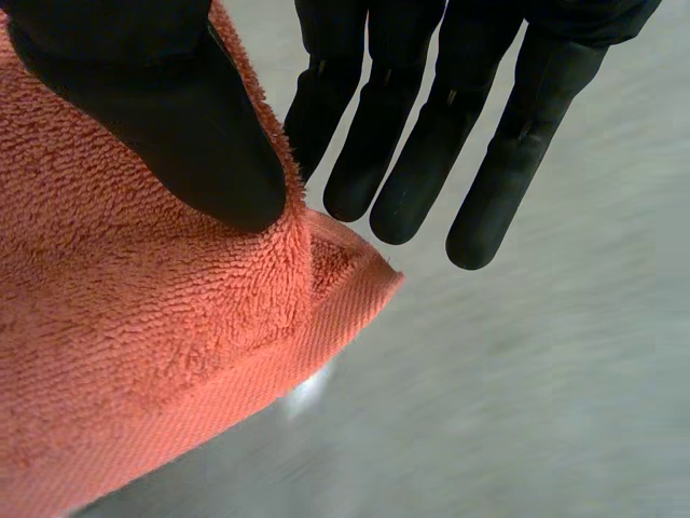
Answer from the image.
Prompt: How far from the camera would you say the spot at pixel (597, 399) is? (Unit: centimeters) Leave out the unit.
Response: 49

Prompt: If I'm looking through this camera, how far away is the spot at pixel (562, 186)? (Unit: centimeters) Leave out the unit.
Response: 53

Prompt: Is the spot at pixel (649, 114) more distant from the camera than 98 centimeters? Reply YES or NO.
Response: NO.

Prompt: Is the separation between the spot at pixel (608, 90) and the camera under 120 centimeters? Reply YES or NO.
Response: YES.

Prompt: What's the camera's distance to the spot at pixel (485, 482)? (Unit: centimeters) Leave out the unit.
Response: 49

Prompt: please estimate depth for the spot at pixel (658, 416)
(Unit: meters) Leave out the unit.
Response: 0.49

